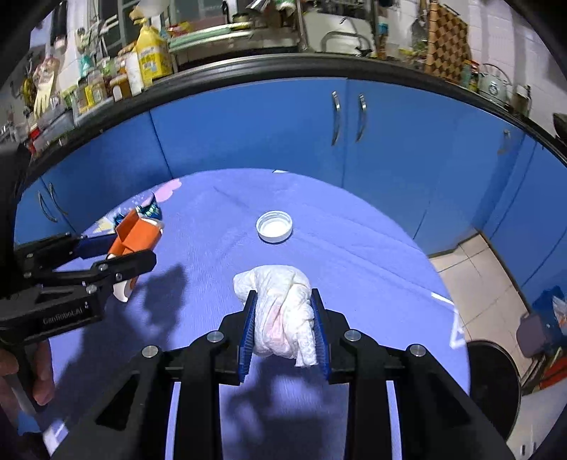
What is the depth value of the white tissue @ (284, 312)? (in meters) 0.099
What is the depth value of the white container @ (274, 225)? (in meters) 0.240
Would a 0.02 m slot accommodate the white container @ (274, 225) widthwise? No
